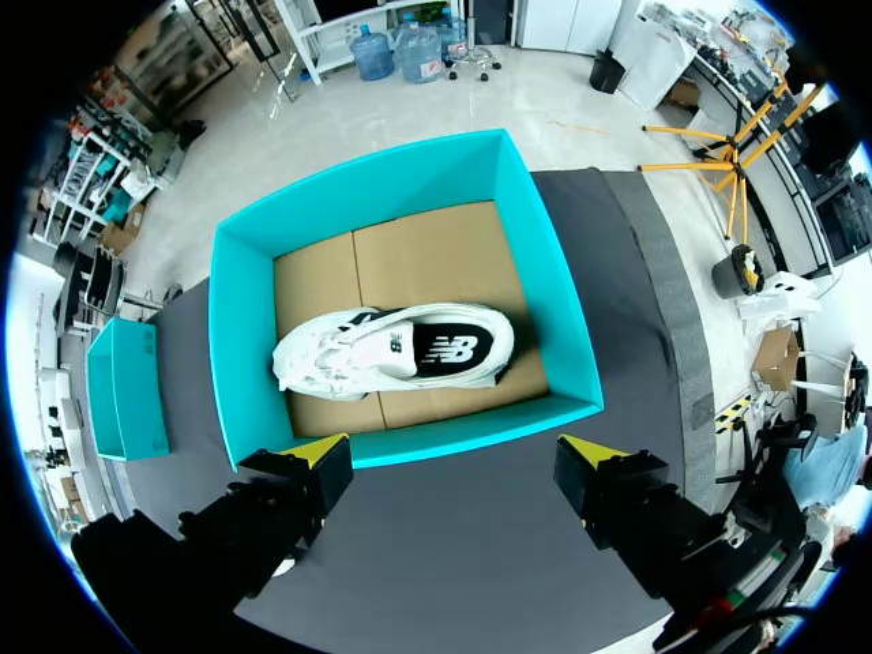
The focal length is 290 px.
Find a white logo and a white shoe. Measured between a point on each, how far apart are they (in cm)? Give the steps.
White logo: at (455, 350), depth ~ 30.6 cm
White shoe: at (344, 354), depth ~ 27.1 cm
Offset in the image plane ~ 11.2 cm
Depth offset = 30.6 - 27.1 = 3.5 cm
Distance = sqrt(offset in the image plane**2 + depth offset**2) = sqrt(11.2**2 + 3.5**2) = 11.7 cm
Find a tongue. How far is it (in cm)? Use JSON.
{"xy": [386, 350], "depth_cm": 26.3}
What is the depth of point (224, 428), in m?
0.217
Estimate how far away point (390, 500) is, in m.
0.336
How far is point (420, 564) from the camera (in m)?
0.320
